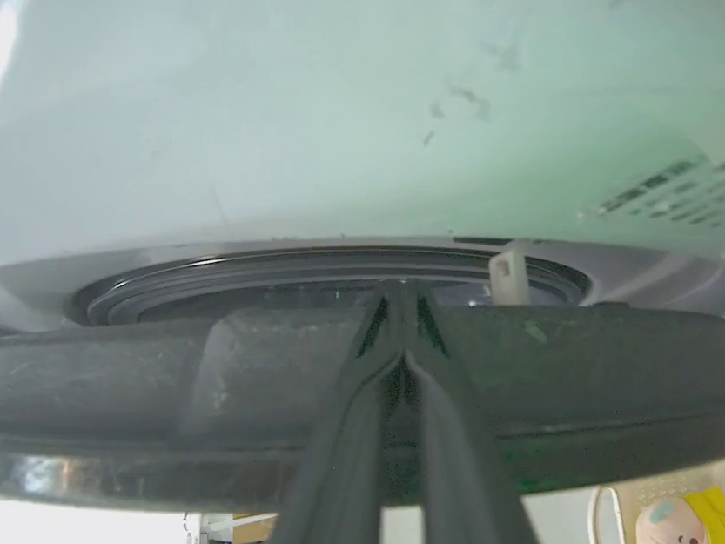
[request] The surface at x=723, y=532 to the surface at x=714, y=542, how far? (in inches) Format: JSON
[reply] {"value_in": 0.6}
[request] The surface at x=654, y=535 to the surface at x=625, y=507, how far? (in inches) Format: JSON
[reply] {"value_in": 1.5}
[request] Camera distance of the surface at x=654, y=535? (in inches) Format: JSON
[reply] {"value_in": 14.4}
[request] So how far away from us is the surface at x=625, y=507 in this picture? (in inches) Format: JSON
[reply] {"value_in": 15.9}
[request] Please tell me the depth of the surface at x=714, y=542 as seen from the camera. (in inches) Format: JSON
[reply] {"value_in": 13.4}
